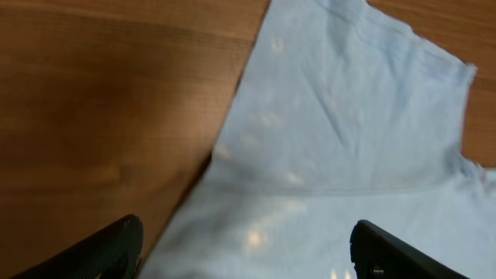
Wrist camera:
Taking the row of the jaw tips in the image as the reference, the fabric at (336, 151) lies above it.
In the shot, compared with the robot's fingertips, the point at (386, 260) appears lower.
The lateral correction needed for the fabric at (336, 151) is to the right.
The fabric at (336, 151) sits 197 mm from the camera.
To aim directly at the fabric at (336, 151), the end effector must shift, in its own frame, down.
